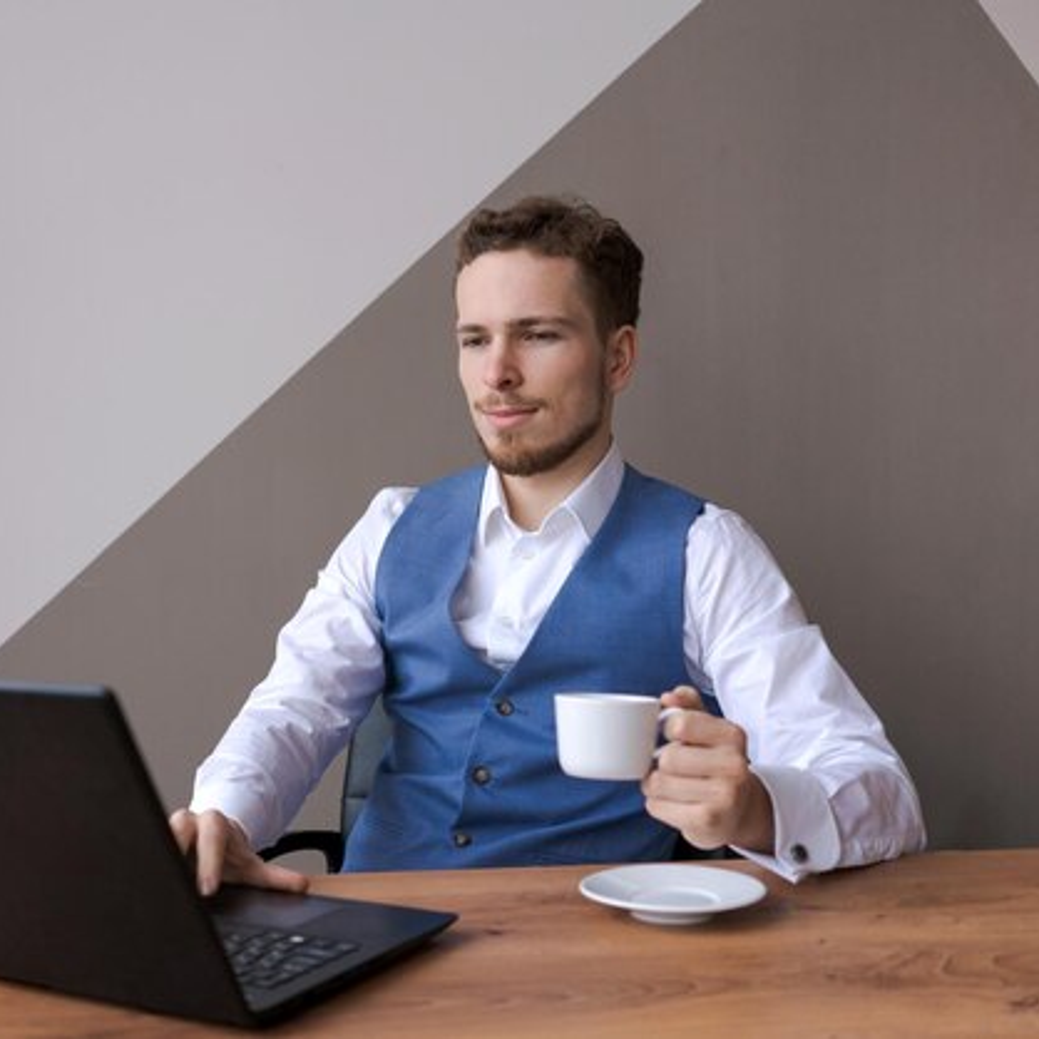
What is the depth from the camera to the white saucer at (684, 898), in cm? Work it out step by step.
Edges: (578, 892), (767, 892)
Real size parallel to the image plane: about 15.7 cm
Size in the image = 767 - 578 = 189 px
Focal length: about 1440 px
Depth = focal length * real size / size in the image = 1440 * 15.7 / 189 = 119.6 cm
